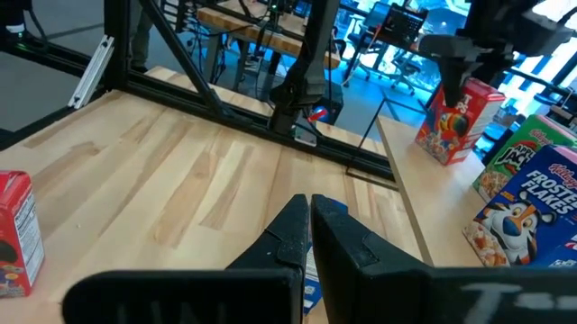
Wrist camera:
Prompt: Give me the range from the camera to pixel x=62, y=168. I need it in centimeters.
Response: 40.4 cm

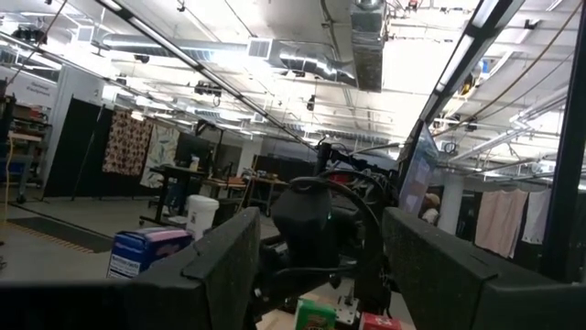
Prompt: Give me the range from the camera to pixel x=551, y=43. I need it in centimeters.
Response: 281.7 cm

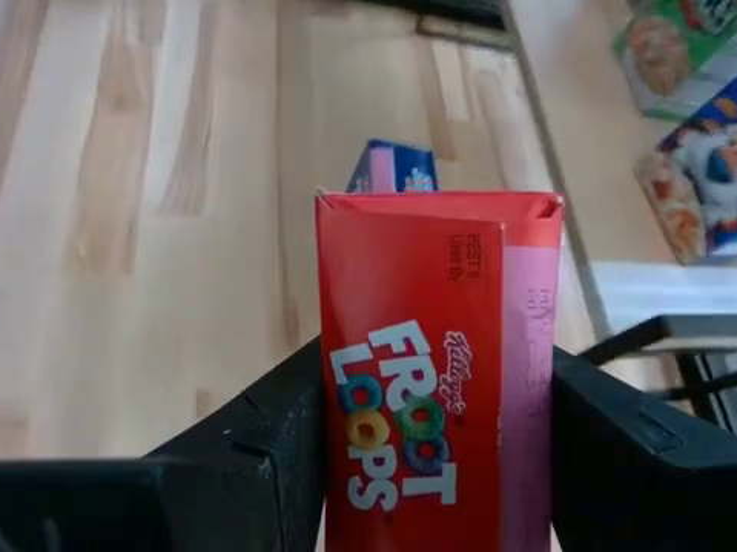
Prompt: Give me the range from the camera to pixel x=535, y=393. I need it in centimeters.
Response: 7.9 cm

